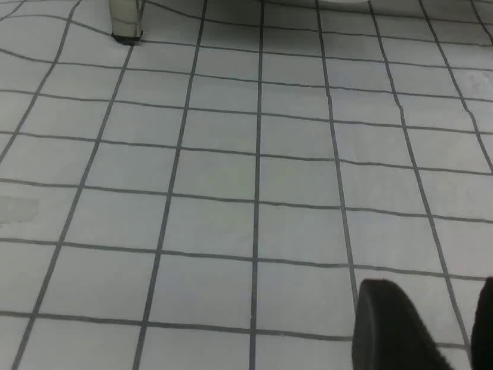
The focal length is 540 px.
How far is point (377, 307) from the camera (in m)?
0.101
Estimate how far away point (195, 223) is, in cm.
28.3
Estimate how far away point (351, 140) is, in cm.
34.2
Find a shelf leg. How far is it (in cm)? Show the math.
Position in the image: (123, 2)
Edge pixels: (108, 6), (139, 2)
Apparent size = sqrt((139 - 108)^2 + (6 - 2)^2) = 31 px
True size ≈ 2.2 cm
Depth = focal length * true size / apparent size = 540 * 2.2 / 31 = 38.3 cm
